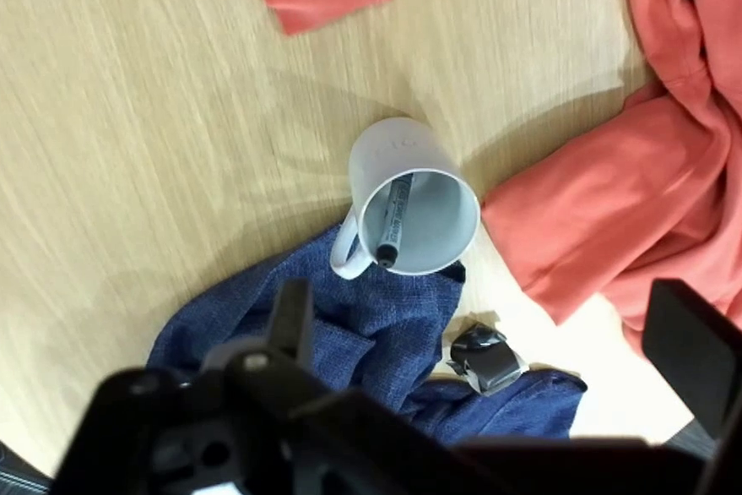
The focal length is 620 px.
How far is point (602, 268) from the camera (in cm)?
54.6
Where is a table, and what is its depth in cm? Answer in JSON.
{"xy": [25, 136], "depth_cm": 50.8}
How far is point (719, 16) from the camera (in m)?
0.455
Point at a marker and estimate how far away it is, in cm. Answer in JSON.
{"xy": [396, 217], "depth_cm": 46.7}
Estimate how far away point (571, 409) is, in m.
0.715
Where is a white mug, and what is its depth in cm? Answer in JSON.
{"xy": [396, 147], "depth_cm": 46.0}
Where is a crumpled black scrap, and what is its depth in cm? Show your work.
Position in the image: (489, 359)
Edges: (462, 332), (506, 387)
Apparent size = √((506 − 462)² + (387 − 332)²) = 70 px
Physical size ≈ 6.9 cm
Depth = focal length × physical size / apparent size = 620 × 6.9 / 70 = 61.1 cm
